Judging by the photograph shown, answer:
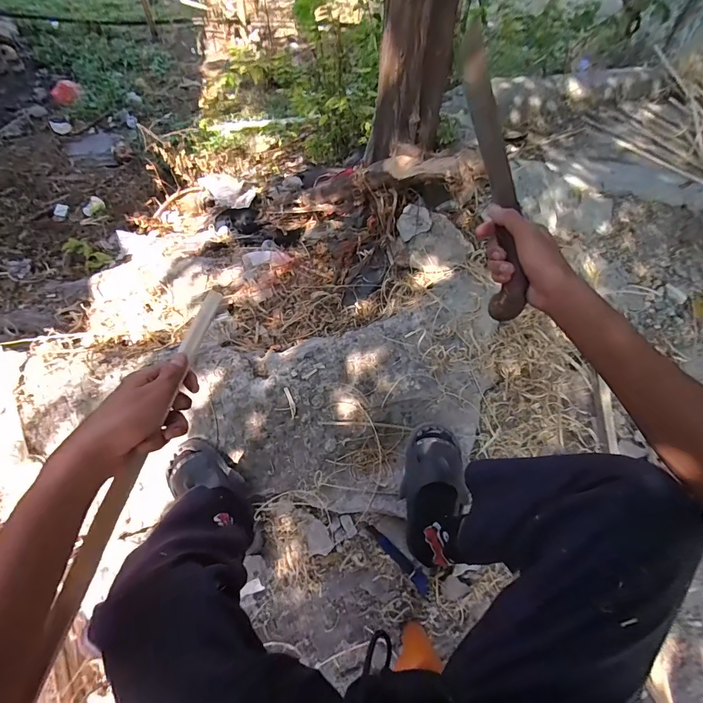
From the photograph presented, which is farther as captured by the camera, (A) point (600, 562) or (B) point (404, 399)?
(B) point (404, 399)

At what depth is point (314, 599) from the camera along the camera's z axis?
2.663ft

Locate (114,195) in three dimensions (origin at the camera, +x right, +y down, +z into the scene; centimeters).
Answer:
(-128.9, -84.9, 201.0)

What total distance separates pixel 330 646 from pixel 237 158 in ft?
8.525

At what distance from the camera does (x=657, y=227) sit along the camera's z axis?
1473mm

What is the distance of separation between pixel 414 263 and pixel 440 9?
0.694 m

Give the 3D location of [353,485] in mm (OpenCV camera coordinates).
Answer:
(4, 319, 882)

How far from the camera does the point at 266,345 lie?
1.156m

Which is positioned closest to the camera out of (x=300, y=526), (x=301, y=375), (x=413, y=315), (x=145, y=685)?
(x=145, y=685)

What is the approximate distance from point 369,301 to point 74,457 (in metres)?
1.017

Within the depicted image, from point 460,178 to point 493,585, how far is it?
0.951 metres

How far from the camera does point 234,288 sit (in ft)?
4.392

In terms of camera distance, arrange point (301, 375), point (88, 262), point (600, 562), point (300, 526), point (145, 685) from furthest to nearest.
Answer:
point (88, 262) → point (301, 375) → point (300, 526) → point (600, 562) → point (145, 685)

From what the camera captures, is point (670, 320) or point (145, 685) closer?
point (145, 685)

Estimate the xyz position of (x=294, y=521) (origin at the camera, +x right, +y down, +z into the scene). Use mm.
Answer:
(-132, 396, 863)

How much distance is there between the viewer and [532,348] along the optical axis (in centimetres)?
108.8

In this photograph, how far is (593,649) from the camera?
0.379 meters

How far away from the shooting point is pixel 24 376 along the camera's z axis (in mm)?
959

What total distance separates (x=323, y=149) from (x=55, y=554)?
2.445m

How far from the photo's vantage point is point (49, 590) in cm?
27.1

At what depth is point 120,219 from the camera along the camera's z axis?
1.879m

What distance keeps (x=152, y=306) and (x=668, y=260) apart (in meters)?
1.896

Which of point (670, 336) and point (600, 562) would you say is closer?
point (600, 562)
